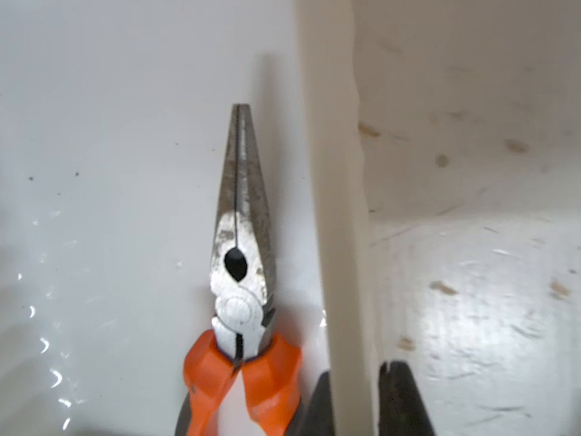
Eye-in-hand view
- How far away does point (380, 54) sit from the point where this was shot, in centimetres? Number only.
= 10.9
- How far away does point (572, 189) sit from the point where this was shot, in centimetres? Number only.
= 10.5
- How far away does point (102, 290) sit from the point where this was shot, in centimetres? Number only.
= 17.0
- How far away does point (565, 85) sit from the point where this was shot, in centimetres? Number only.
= 9.7
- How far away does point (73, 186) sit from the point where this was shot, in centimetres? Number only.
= 15.7
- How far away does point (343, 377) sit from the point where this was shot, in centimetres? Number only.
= 9.3
